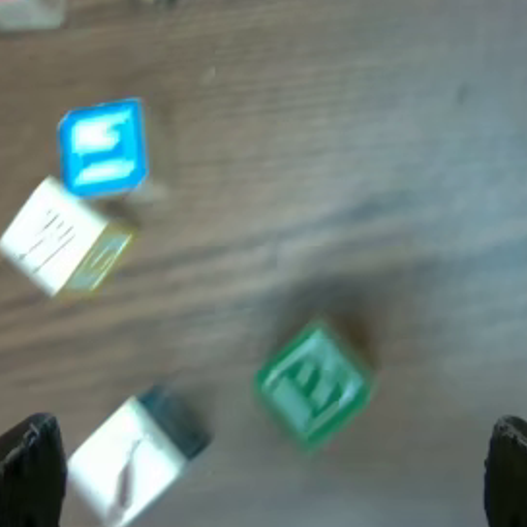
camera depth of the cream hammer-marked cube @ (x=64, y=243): 22 cm.
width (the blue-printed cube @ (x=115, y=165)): 4 cm.
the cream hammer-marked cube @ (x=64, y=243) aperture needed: 4 cm.
